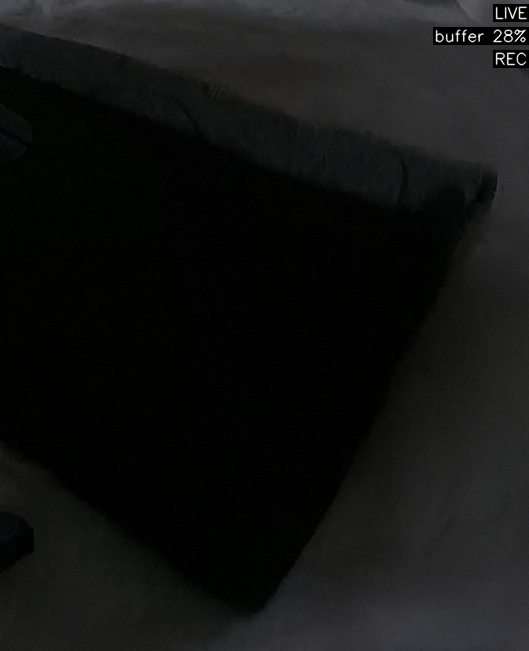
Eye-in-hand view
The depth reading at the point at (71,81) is eight inches.
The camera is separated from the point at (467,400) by five inches.
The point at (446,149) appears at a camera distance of eight inches.
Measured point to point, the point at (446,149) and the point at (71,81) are six inches apart.
